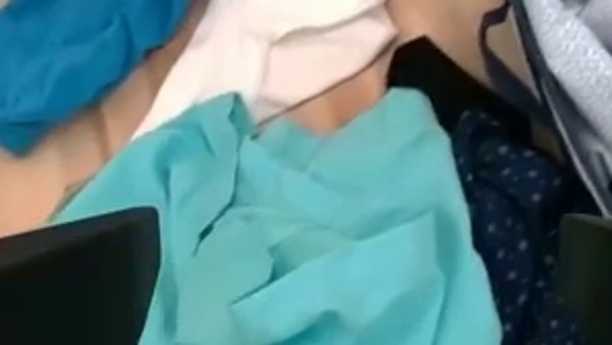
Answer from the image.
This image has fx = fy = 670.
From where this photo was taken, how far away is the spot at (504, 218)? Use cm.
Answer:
39 cm.
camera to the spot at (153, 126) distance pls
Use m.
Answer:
0.53 m.
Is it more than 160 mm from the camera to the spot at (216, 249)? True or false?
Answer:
True.
